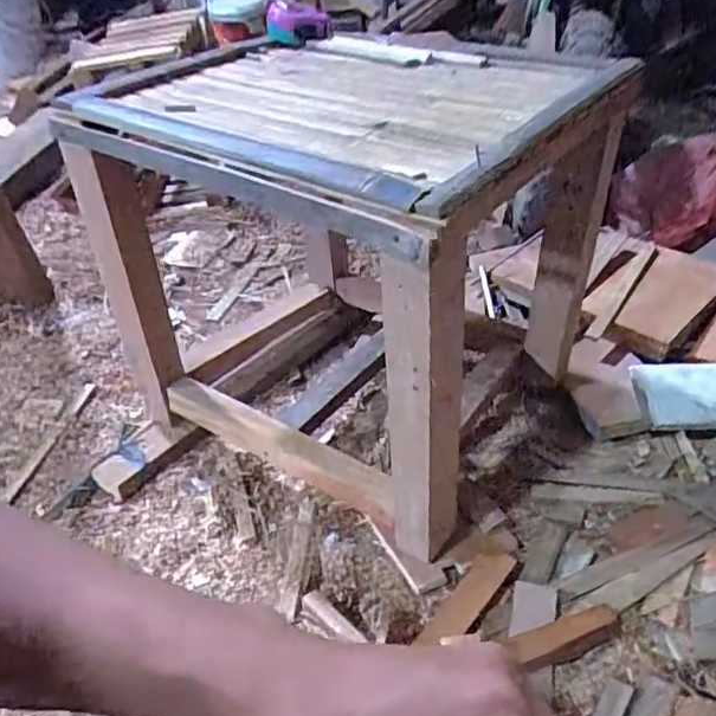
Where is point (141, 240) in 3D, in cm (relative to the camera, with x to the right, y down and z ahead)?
(-23.6, -12.8, 72.9)

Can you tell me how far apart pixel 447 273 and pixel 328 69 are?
34.6 cm

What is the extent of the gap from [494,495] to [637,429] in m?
0.184

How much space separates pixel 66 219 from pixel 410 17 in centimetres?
105.4

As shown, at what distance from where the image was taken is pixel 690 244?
1.014 metres

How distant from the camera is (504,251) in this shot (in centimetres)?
102.1

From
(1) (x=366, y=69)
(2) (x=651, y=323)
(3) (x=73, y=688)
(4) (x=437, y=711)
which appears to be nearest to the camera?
(4) (x=437, y=711)

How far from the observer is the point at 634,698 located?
0.507 m

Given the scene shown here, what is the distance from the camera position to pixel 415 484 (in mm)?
559

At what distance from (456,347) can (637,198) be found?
2.441ft

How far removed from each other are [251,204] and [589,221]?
73.7 cm

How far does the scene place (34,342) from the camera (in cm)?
93.5

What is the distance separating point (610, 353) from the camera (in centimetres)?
81.9

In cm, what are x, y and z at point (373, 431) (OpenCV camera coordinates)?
(1.8, 8.7, 78.5)

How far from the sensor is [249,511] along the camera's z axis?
2.275 ft

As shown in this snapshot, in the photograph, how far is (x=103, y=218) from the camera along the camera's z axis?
64.3 cm

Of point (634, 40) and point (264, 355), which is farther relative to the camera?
point (634, 40)

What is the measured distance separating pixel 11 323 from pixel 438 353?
74.8cm

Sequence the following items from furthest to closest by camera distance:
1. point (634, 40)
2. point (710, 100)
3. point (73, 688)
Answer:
point (710, 100)
point (634, 40)
point (73, 688)

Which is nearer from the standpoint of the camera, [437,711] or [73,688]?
[437,711]

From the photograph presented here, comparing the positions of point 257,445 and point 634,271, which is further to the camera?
point 634,271

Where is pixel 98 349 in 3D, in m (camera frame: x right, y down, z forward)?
(-0.360, -0.011, 0.928)

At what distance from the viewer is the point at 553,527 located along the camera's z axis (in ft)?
2.138
